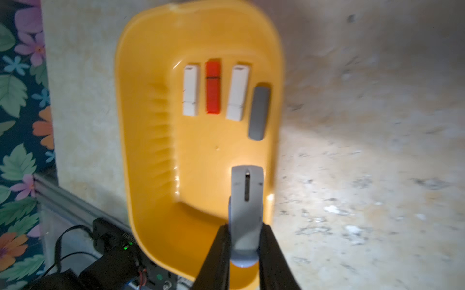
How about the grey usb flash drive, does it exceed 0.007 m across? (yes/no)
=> yes
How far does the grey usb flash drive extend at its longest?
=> 0.051 m
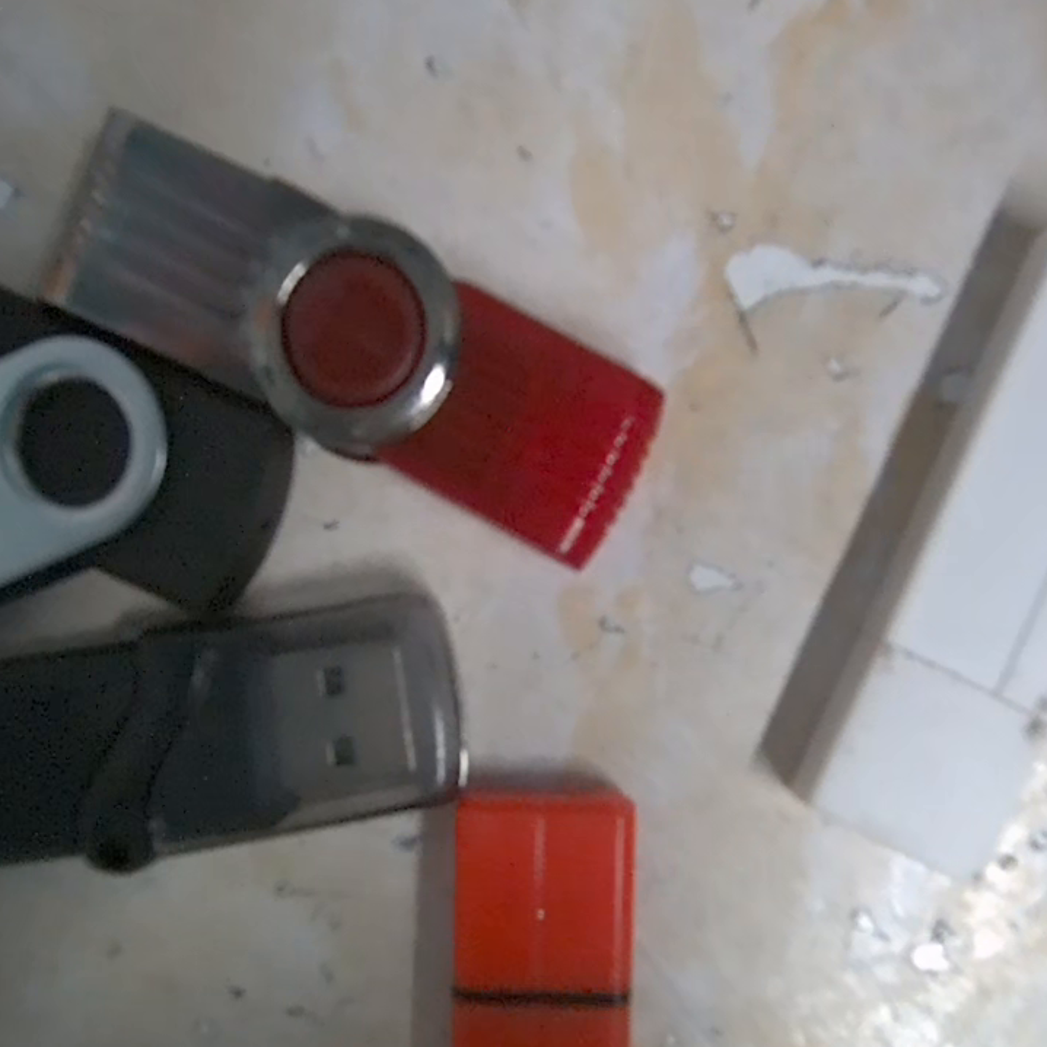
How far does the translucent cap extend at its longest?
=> 0.024 m
